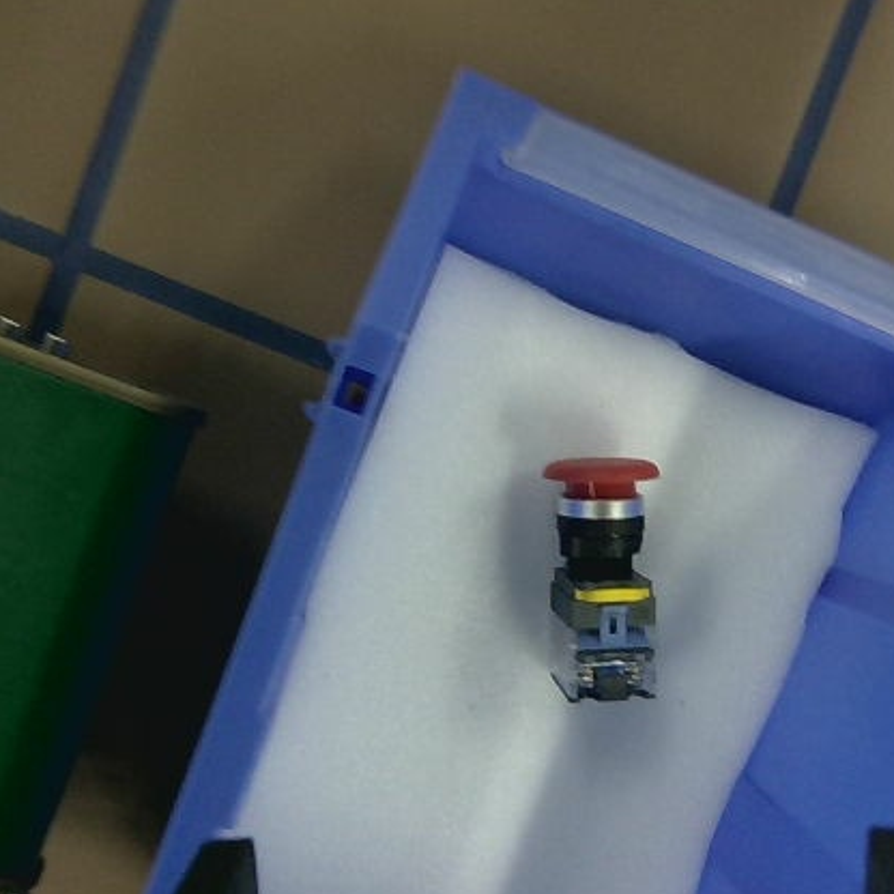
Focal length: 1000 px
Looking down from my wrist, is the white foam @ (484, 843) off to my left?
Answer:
yep
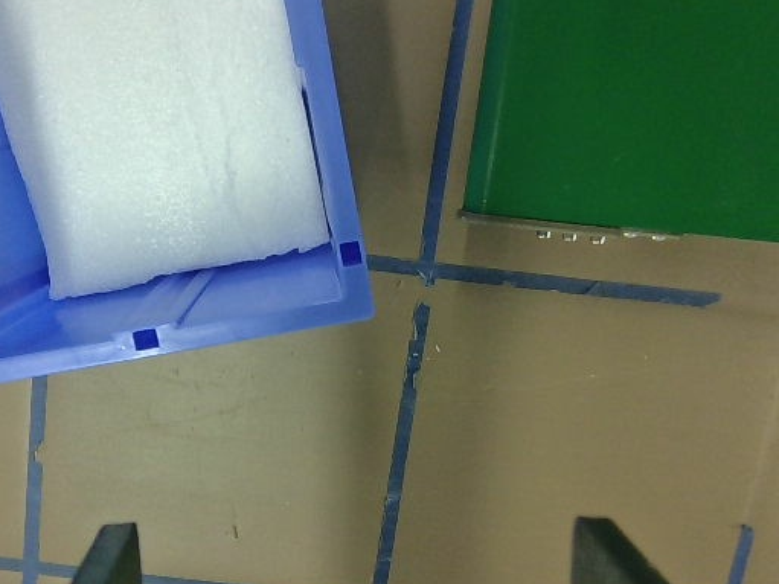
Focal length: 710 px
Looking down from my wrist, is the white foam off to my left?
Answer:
yep
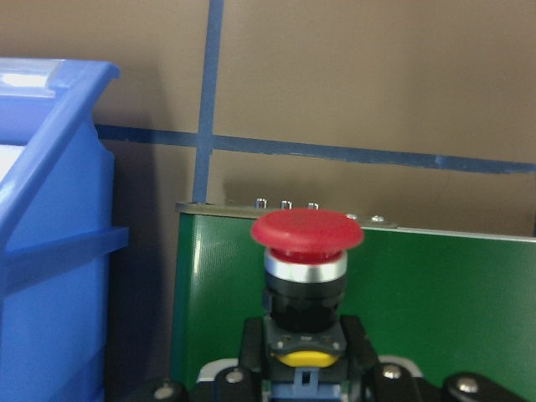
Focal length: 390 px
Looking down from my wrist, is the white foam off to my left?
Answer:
yep
